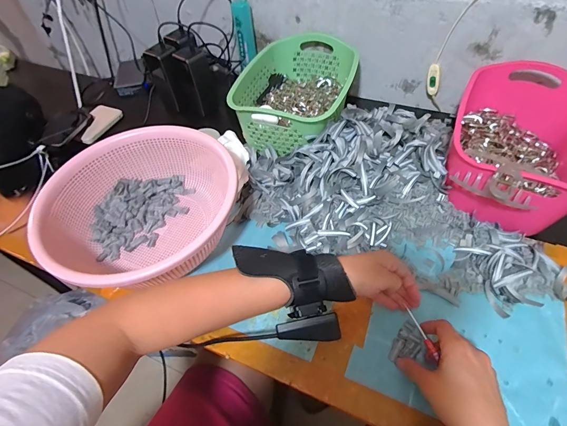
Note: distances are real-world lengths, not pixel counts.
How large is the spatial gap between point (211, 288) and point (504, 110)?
1.985ft

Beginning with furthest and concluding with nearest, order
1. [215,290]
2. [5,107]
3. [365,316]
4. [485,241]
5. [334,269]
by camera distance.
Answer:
[5,107] > [485,241] > [365,316] > [334,269] > [215,290]

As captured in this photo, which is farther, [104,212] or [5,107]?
[5,107]

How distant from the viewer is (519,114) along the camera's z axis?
0.583 metres

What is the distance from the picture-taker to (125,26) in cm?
84.2

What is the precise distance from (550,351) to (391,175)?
30.0 cm

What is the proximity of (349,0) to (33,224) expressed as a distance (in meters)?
0.639

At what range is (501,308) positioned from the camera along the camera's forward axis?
0.420 m

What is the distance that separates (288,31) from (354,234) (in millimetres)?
476

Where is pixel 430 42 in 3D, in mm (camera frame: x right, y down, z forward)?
(276, -319, 605)

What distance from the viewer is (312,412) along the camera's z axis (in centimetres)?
96.5

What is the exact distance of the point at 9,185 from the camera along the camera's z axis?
61.8 centimetres

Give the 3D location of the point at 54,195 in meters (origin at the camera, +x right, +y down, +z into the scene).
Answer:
(-0.341, -0.025, 0.481)

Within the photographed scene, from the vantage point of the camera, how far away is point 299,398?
98.1 centimetres

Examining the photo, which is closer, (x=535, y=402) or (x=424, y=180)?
(x=535, y=402)

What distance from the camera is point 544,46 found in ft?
1.764

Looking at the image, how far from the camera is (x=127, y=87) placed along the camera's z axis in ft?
2.566

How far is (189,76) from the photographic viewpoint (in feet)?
2.203

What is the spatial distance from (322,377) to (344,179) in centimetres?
29.0

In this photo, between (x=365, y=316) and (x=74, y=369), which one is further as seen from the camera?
(x=365, y=316)

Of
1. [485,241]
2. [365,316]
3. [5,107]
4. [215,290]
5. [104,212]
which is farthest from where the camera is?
[5,107]

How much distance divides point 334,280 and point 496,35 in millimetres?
527

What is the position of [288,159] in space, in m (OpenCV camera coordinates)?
(0.009, -0.093, 0.560)
